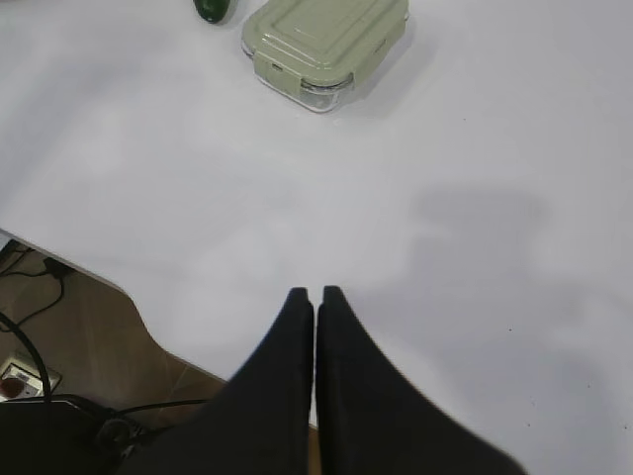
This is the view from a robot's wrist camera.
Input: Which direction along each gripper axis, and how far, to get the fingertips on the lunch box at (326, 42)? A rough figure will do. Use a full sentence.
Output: Relative to the gripper's fingertips, the lunch box at (326, 42) is positioned 16 mm right, 42 mm up and 305 mm forward.
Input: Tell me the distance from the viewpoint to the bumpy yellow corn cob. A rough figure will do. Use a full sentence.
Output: I can't answer that: there isn't a bumpy yellow corn cob in the photo.
